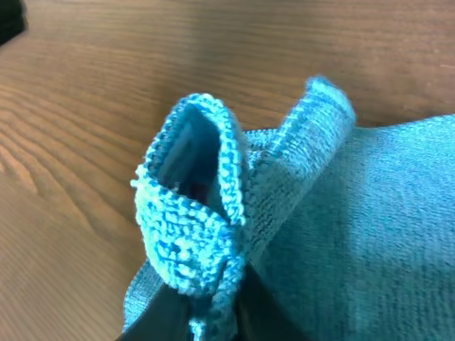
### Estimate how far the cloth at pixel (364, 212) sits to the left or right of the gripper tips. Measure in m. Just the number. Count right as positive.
0.068

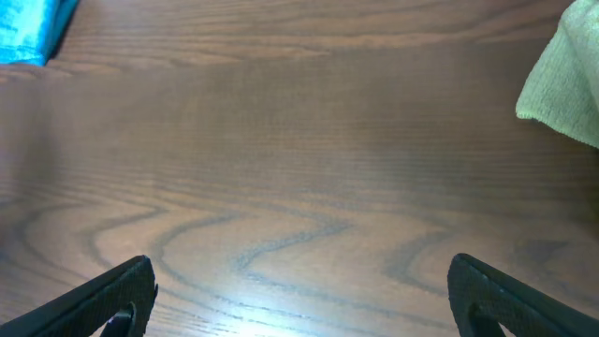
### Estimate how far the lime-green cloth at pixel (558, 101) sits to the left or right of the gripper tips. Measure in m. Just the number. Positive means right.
0.205

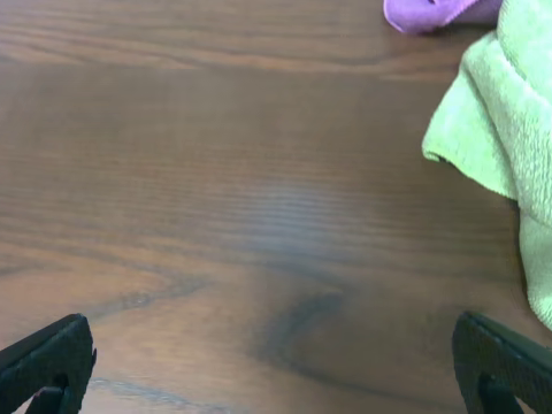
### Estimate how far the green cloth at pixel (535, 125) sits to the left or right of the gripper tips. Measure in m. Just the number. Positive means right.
0.143

